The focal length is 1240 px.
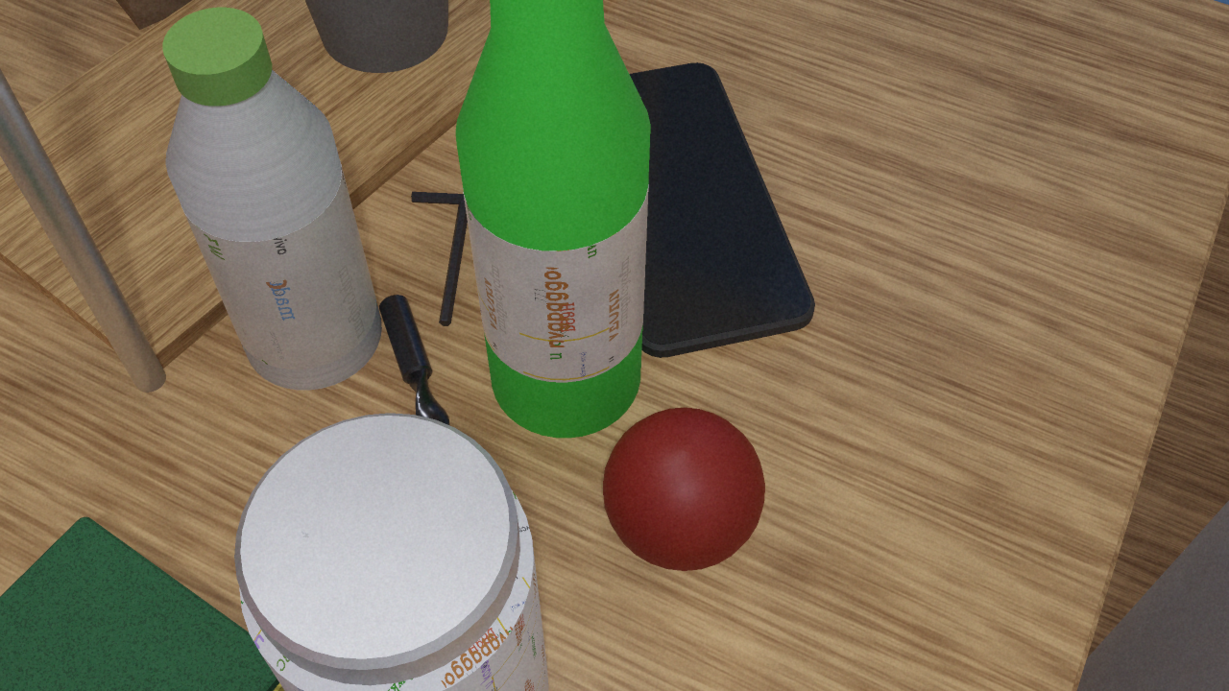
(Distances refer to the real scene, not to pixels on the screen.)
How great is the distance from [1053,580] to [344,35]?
0.376 m

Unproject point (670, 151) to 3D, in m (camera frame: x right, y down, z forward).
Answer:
(0.025, -0.087, 0.551)

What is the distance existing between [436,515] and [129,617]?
0.140m

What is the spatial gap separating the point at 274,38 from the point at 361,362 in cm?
19.1

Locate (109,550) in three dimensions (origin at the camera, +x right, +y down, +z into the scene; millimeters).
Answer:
(-166, 68, 407)

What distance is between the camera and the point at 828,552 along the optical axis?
450 millimetres

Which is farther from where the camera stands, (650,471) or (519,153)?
(650,471)

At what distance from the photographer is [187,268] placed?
511 millimetres

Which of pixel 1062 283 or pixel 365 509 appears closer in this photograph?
pixel 365 509

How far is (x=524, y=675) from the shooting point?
35.5 cm

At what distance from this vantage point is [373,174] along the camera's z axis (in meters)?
0.541

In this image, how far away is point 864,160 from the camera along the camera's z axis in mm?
559

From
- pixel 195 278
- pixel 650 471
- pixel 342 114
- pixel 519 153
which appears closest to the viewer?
pixel 519 153

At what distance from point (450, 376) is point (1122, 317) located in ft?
0.909

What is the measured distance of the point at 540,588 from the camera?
0.442 meters

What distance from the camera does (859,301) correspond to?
51.5cm

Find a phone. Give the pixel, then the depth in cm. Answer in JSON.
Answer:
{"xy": [710, 225], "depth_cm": 52.7}

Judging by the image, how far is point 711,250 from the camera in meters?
0.519
